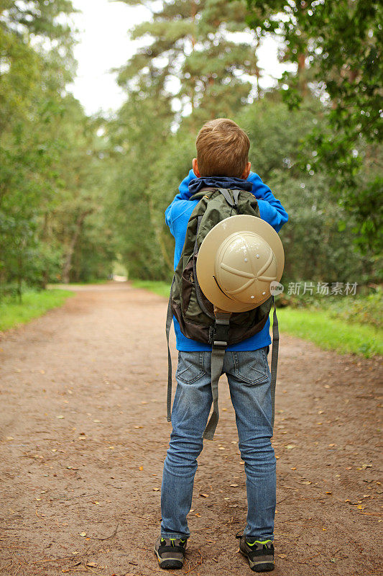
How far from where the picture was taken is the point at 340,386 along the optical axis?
6.35 m

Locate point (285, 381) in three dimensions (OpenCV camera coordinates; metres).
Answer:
(1.21, 1.20, 6.67)

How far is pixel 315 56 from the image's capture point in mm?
8016

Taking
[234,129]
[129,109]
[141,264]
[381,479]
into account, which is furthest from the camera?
[141,264]

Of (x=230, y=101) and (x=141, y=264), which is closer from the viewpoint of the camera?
(x=230, y=101)

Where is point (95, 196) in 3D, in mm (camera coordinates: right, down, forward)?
(-7115, -6770, 38500)

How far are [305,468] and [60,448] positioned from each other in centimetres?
190

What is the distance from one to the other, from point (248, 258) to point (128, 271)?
50.8 m

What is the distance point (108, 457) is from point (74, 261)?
44.8 metres

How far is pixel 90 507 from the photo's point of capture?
3.12 meters

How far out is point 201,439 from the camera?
8.32 ft

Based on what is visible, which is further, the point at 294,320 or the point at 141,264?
the point at 141,264

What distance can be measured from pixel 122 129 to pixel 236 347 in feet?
96.5

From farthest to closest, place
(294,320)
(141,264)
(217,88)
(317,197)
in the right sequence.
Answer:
(141,264), (217,88), (317,197), (294,320)

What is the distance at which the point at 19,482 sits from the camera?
345 cm

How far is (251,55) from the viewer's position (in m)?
21.7

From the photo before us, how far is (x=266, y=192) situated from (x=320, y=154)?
5.45 metres

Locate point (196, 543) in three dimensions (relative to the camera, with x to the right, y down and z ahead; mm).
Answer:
(26, 1335, 2730)

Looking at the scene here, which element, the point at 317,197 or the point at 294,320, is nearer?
the point at 294,320

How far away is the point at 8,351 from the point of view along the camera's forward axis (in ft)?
27.9

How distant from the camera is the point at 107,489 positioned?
3.40 m

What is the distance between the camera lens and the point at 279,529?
288 centimetres

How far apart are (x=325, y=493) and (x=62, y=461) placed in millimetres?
1881
